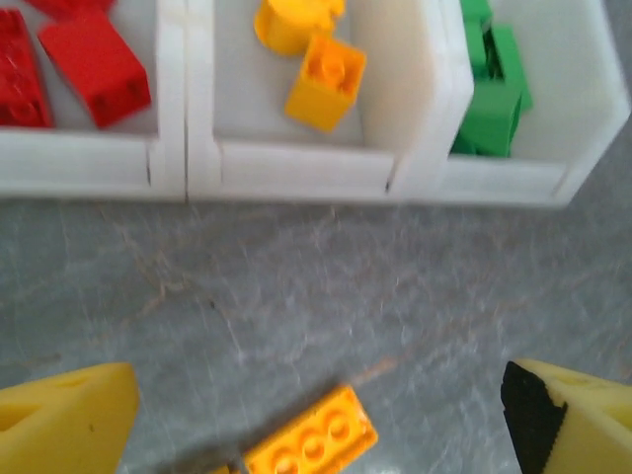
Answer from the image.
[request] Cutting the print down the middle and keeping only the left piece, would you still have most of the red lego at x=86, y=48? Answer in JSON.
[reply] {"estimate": "yes"}
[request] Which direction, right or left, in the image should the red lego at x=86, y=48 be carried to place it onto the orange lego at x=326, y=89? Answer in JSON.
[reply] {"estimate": "right"}
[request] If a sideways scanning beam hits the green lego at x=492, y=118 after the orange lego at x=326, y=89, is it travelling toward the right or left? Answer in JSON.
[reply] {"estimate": "right"}
